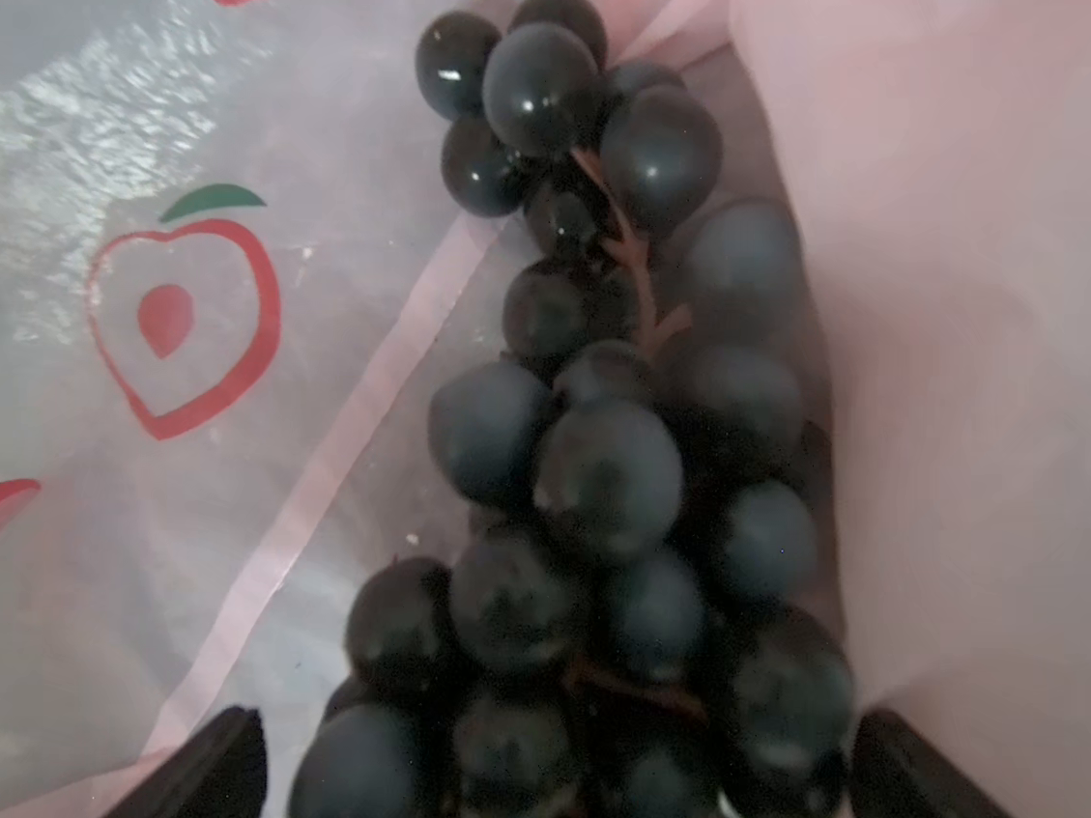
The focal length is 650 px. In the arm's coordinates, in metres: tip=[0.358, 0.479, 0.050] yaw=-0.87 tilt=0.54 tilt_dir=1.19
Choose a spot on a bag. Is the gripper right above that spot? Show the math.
Bag: pixel (74, 253)
Spot straight below the gripper: (553, 739)
Error right in the image ≈ -0.130 m
Error up in the image ≈ 0.077 m
Image right, in the arm's axes = (cos(yaw), sin(yaw)) = (cos(-0.87), sin(-0.87)) = (0.645, -0.764)
Image up, in the arm's axes = (-sin(yaw), cos(yaw)) = (0.764, 0.645)
Move = error right · image right + error up · image up = -0.130 · (0.645, -0.764) + 0.077 · (0.764, 0.645) = (-0.025, 0.149) m
Goal = tip + move = (0.358, 0.479) + (-0.025, 0.149) = (0.333, 0.628) m
Distance to move = √((-0.025)² + 0.149²) = 0.151 m
Lined up (within 0.02 m)? 0.151 ≥ 0.02, so no
